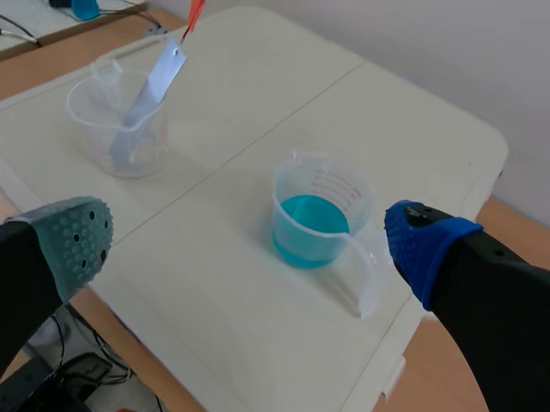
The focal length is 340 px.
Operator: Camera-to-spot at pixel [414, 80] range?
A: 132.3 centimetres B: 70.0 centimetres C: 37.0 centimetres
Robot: B: 70.0 centimetres
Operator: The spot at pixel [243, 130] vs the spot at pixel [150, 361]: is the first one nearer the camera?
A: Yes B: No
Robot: B: No
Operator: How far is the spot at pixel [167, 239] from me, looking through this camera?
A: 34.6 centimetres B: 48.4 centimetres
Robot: A: 34.6 centimetres
